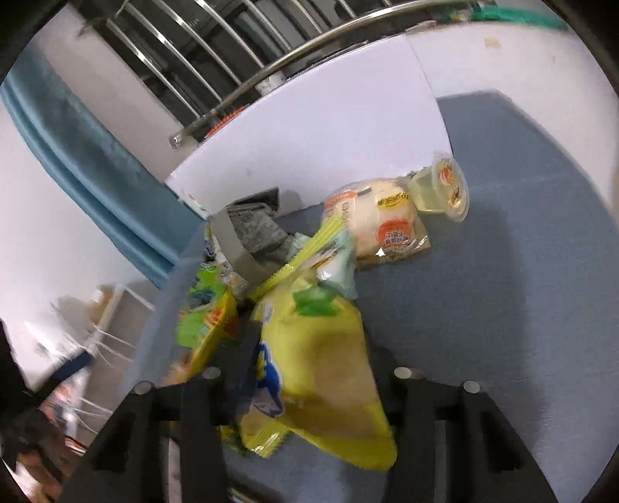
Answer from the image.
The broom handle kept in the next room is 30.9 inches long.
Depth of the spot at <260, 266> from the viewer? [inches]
6.8in
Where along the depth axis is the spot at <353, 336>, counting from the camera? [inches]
3.6in
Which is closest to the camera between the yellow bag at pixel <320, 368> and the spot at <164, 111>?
the yellow bag at pixel <320, 368>
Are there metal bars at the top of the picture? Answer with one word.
Yes
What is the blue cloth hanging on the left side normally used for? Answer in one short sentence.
It looks like a curtain, which is normally used to cover a window or doorway.
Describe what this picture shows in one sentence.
A black gripper is at a yellow package above a grey-blue surface, with other packaged items, a white panel and metal bars behind it.
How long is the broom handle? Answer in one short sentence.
The broom handle is 30.9 inches long.
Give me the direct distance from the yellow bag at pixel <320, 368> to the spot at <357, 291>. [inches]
2.9in
